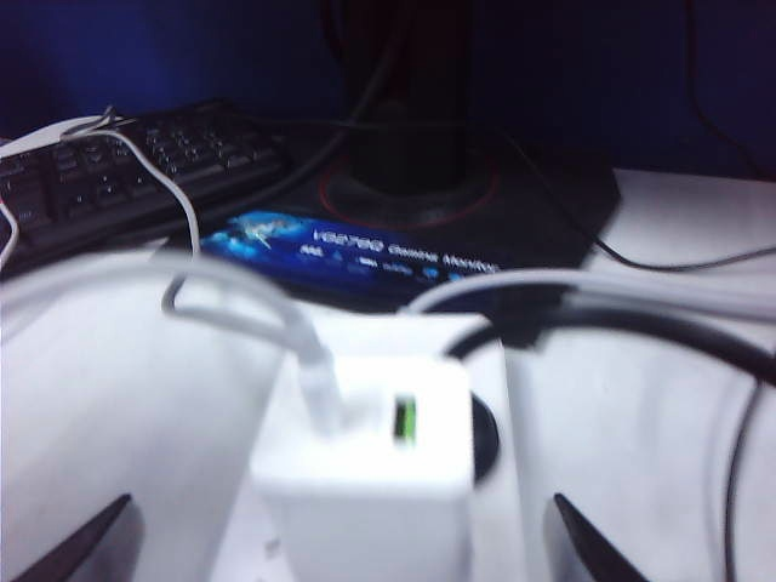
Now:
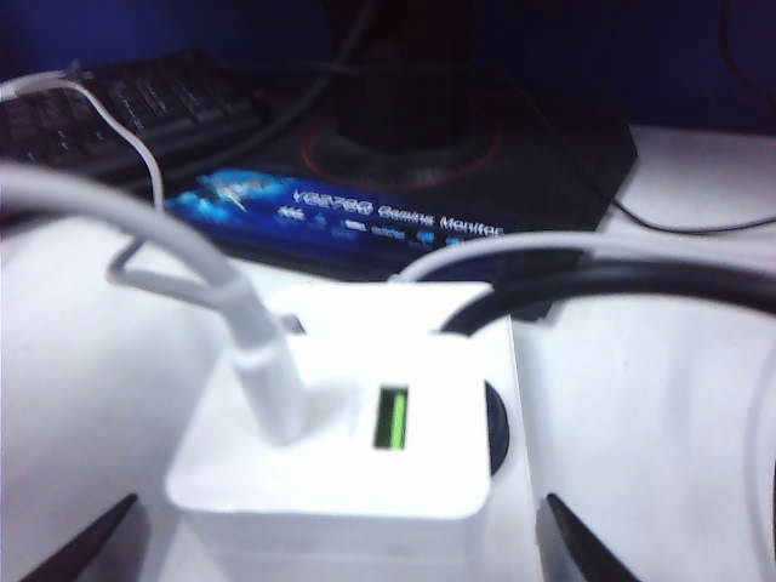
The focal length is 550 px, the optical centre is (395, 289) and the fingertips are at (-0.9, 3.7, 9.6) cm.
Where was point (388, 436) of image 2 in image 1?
[400, 432]
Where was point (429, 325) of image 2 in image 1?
[431, 349]
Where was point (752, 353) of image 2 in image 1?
[715, 379]
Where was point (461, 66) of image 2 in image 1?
[461, 122]
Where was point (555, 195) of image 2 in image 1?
[545, 235]
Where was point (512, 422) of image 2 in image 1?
[502, 434]
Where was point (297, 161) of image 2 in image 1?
[316, 204]
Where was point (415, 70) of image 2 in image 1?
[420, 125]
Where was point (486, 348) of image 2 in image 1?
[480, 370]
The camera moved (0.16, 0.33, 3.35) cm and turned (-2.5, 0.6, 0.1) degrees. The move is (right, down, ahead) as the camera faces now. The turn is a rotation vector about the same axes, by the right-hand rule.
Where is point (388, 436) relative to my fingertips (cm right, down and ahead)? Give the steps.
In image 1: (400, 432)
Lens distortion: small
Corrected for the turn = (400, 432) rotated by (2.5, -0.6, -0.1) degrees = (394, 407)
Parallax in y = 407 - 436 = -29 px
Pixels from centre = 407 - 289 = 118 px
Depth = (focal length × move down - pixels from centre × move ahead) / parallax = (550 × 0.33 - 118 × 3.35) / (-29) = (181.5 - 395.3) / (-29) = -213.8 / (-29) = 7.4 cm
Right of the camera = (x - centre x) × depth / focal length = (388 - 395) × 7.4 / 550 = -0.1 cm
Down from the camera = (y - centre y) × depth / focal length = (436 - 289) × 7.4 / 550 = 2.0 cm
From the fingertips = (right, down, depth) - fingertips = (-0.1, 2.0, 7.4) - (-0.9, 3.7, 9.6) = (0.8, -1.7, -2.2) cm
Between the fingers? no
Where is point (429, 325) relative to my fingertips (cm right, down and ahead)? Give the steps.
In image 1: (431, 349)
Lens distortion: small
Corrected for the turn = (431, 349) rotated by (2.5, -0.6, -0.1) degrees = (425, 325)
Parallax in x = 425 - 429 = -4 px, too small to triangulate
Estimated depth ≈ 18.7 cm
Right of the camera = (x - centre x) × depth / focal length = (429 - 395) × 18.7 / 550 = 1.2 cm
Down from the camera = (y - centre y) × depth / focal length = (325 - 289) × 18.7 / 550 = 1.2 cm
From the fingertips = (right, down, depth) - fingertips = (1.2, 1.2, 18.7) - (-0.9, 3.7, 9.6) = (2.1, -2.5, 9.1) cm
Between the fingers? no
